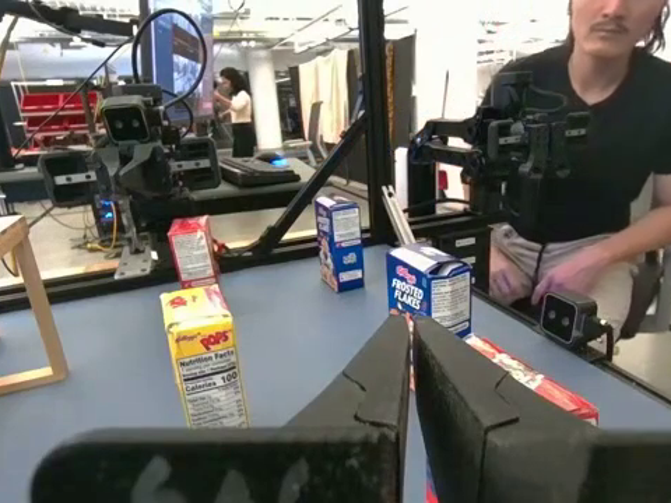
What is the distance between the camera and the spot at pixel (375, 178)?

80 centimeters.

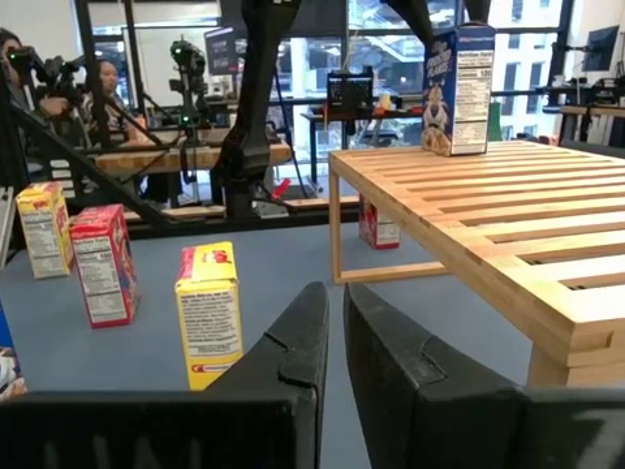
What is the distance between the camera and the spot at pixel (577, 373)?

15 centimeters.

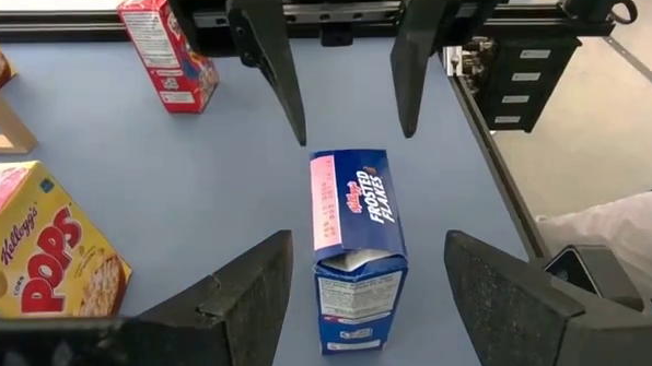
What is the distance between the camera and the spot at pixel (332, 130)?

39 centimeters.

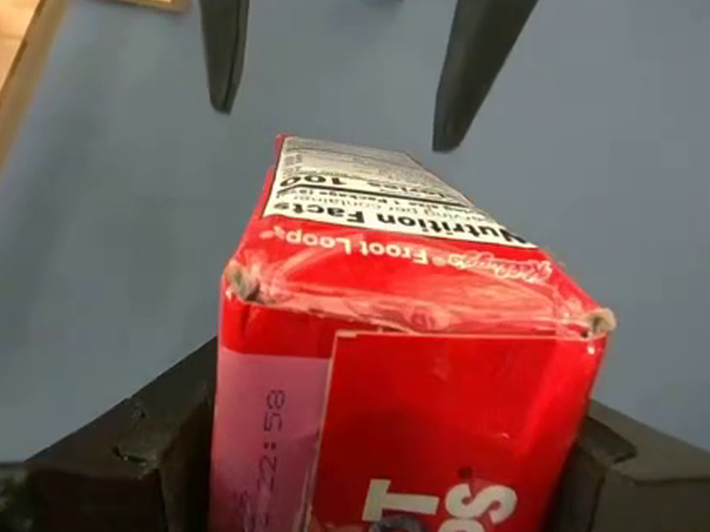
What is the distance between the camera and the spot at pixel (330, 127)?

38 centimeters.

